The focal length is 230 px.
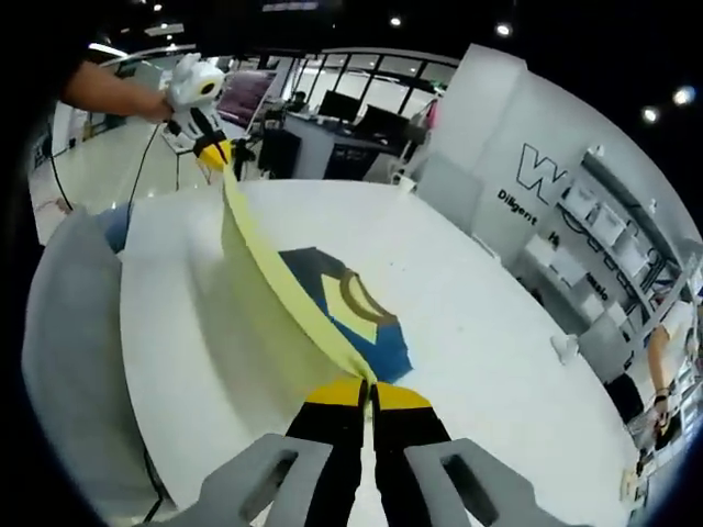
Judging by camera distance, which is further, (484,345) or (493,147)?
(493,147)

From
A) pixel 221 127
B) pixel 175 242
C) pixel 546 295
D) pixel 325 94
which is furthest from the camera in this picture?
pixel 325 94

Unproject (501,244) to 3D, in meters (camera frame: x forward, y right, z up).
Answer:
(2.258, 1.521, 0.346)

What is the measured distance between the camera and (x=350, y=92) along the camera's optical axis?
3.643 m

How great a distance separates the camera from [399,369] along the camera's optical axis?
352 millimetres

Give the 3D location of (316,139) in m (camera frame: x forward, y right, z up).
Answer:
(2.078, -0.493, 1.400)

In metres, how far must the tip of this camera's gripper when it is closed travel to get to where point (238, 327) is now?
0.264

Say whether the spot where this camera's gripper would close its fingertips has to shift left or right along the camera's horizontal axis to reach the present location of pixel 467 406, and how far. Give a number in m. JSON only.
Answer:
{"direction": "right", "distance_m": 0.171}

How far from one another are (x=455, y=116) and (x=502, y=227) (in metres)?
1.358

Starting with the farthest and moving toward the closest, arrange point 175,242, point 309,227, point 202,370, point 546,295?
point 546,295 → point 309,227 → point 175,242 → point 202,370

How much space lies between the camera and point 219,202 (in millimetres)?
504

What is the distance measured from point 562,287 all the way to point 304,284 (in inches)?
81.20

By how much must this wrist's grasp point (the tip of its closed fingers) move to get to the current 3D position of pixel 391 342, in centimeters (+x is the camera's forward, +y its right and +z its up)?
(26.1, 3.5, -6.0)

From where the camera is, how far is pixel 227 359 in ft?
0.856

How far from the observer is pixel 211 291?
32.3cm

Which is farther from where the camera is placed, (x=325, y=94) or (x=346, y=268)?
(x=325, y=94)

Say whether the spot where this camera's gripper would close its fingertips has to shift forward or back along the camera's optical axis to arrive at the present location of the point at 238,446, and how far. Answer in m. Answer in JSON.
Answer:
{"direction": "forward", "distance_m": 0.058}

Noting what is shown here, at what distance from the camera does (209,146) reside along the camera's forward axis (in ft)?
0.787

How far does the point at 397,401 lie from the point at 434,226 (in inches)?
34.82

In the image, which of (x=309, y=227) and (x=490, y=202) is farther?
(x=490, y=202)

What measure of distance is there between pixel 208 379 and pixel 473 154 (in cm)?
269.6

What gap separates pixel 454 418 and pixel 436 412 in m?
0.038

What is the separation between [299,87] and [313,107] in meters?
1.123

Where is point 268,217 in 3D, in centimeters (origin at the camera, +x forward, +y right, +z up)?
(53.1, -23.8, 14.3)

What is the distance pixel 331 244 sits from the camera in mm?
541

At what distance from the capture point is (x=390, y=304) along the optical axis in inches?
18.30

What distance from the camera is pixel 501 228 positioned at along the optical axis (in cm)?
222.5
